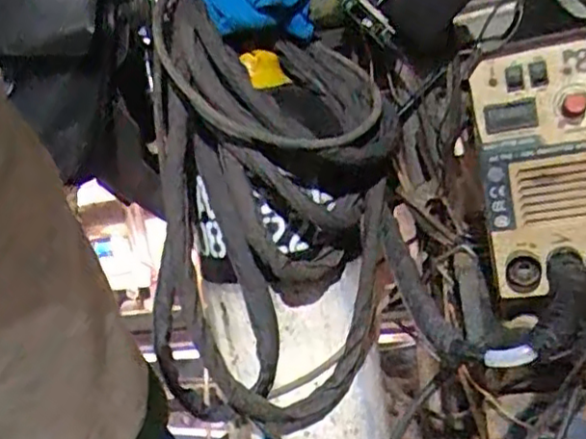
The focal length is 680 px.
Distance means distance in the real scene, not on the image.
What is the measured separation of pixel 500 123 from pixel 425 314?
0.643 feet

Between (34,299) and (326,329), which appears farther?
(326,329)

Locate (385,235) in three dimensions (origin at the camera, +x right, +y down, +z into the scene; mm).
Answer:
(101, 17, 744)

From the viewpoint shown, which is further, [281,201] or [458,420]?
[458,420]

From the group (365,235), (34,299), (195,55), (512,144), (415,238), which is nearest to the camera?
(34,299)

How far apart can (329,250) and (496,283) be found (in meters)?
0.192

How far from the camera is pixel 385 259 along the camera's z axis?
766 mm

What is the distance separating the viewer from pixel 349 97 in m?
0.776

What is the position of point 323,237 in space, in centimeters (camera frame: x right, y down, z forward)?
(3.5, 2.0, 77.6)

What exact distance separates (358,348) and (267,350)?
0.123 m

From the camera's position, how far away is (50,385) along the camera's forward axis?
0.236 metres

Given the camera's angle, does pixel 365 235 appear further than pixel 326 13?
No

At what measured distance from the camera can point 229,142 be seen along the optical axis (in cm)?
67.2

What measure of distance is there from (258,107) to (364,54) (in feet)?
0.821

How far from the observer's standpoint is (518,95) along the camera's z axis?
24.45 inches

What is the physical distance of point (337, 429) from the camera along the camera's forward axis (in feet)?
2.685

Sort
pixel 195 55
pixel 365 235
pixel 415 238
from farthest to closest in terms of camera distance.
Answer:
pixel 415 238 → pixel 365 235 → pixel 195 55

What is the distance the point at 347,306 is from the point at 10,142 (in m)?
0.600

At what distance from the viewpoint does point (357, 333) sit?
82.3 cm

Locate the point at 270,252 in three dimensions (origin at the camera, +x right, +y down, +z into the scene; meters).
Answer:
(-0.023, 0.034, 0.697)

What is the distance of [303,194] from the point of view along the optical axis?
0.722 meters

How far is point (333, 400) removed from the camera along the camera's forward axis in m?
0.809

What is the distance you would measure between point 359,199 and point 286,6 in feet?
0.779
